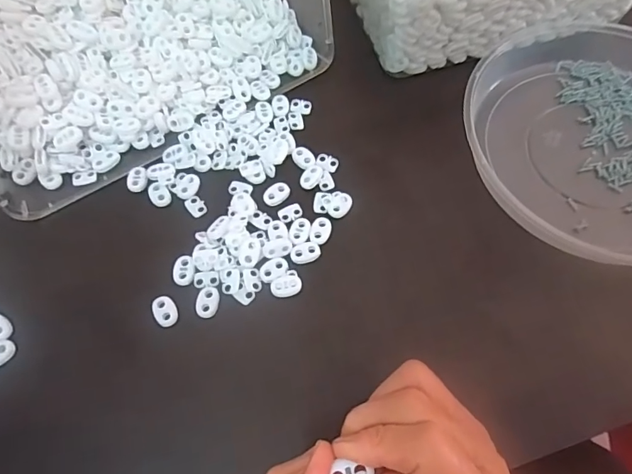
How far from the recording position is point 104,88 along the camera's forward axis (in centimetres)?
37.6

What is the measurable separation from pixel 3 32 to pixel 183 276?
0.237 meters

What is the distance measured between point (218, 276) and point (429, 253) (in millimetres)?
160

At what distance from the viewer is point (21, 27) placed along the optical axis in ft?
1.198

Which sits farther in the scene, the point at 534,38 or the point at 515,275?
the point at 534,38

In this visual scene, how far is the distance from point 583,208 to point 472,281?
0.116 metres

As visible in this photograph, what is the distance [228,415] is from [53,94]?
28.0 centimetres

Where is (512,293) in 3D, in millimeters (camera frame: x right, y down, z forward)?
(145, 42, 329)

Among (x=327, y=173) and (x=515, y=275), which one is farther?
(x=327, y=173)

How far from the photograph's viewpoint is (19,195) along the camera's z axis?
0.364 metres

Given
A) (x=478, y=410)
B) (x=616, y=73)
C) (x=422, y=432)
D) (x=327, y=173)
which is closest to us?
(x=422, y=432)

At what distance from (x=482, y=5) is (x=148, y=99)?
28.3 centimetres

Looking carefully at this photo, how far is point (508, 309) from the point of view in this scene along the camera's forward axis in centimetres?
32.6

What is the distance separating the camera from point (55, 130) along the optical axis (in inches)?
14.44

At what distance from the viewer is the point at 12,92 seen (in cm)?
35.9

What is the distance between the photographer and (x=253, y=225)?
356 mm

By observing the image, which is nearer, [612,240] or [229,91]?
[612,240]

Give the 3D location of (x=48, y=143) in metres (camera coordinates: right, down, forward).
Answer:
(-0.209, -0.073, 0.367)

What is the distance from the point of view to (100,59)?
1.253 ft

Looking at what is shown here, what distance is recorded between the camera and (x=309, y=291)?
0.335 meters

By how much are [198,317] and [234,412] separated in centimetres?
7.0

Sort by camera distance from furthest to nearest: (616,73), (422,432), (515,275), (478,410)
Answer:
(616,73)
(515,275)
(478,410)
(422,432)

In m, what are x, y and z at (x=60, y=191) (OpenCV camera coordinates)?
(-0.203, -0.036, 0.374)
